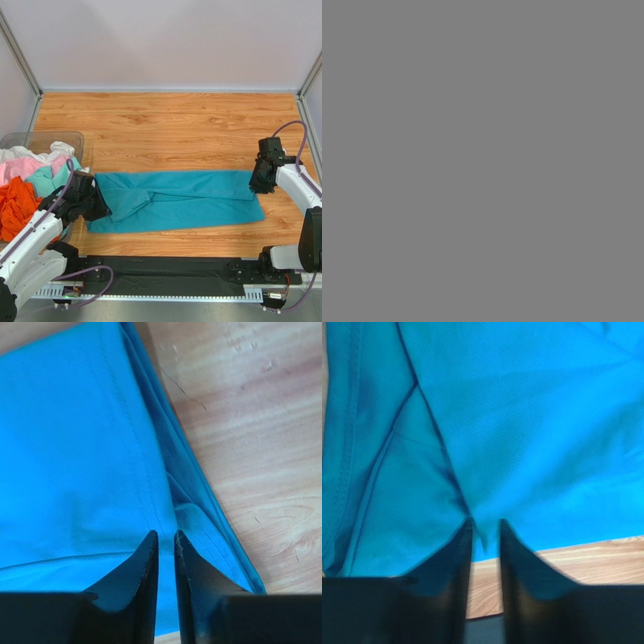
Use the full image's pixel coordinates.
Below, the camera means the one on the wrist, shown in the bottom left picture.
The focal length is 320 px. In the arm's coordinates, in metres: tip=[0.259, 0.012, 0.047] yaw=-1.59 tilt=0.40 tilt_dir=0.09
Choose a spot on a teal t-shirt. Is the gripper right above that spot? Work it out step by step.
Teal t-shirt: at (7, 468)
Where the gripper would land: (170, 505)
Error right in the image ≈ -0.092 m
Error up in the image ≈ 0.018 m
Image right, in the arm's axes = (cos(yaw), sin(yaw)) = (cos(-1.59), sin(-1.59)) = (-0.019, -1.000)
Image up, in the arm's axes = (-sin(yaw), cos(yaw)) = (1.000, -0.019)
Move = error right · image right + error up · image up = -0.092 · (-0.019, -1.000) + 0.018 · (1.000, -0.019) = (0.020, 0.092) m
New position = tip + move = (0.259, 0.012) + (0.020, 0.092) = (0.279, 0.104) m
Length of the move = √(0.020² + 0.092²) = 0.094 m
Lined up (within 0.02 m)? 0.094 ≥ 0.02, so no
